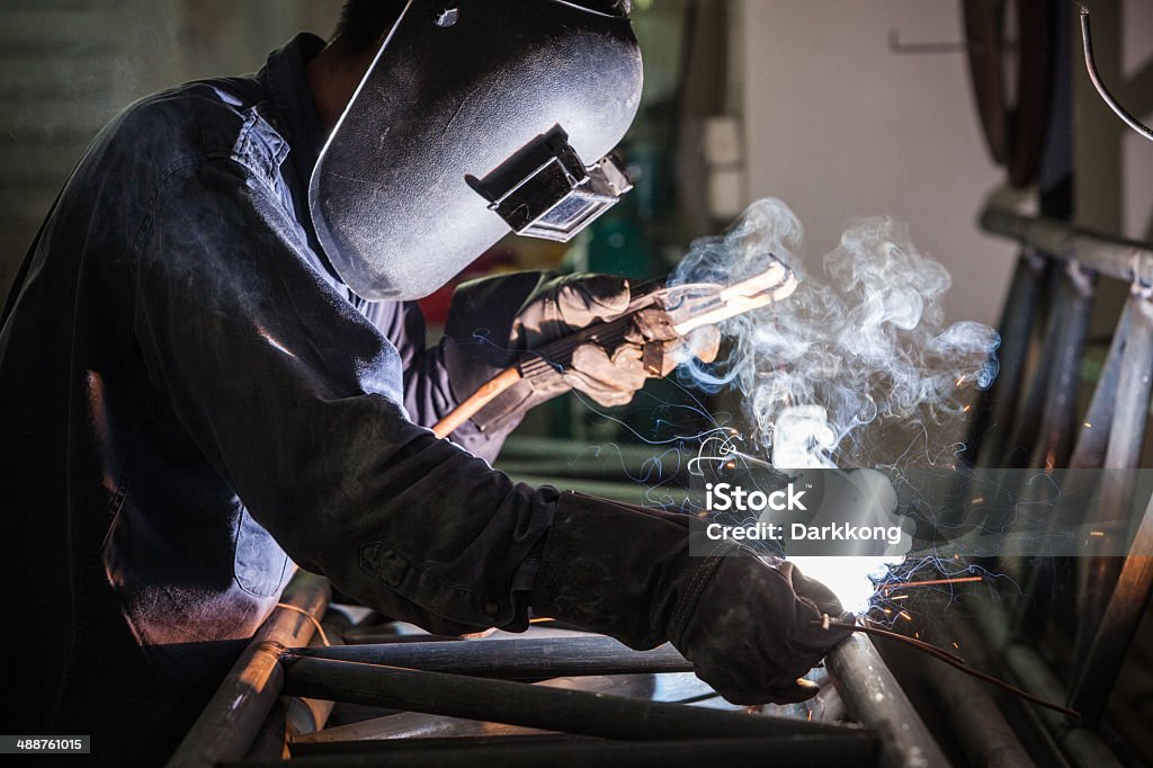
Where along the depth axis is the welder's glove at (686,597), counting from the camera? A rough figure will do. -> 115 cm
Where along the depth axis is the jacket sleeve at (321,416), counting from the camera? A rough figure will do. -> 117 cm
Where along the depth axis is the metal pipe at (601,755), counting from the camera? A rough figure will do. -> 114 cm
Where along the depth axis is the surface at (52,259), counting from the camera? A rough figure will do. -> 132 cm
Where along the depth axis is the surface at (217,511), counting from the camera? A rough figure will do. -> 138 cm
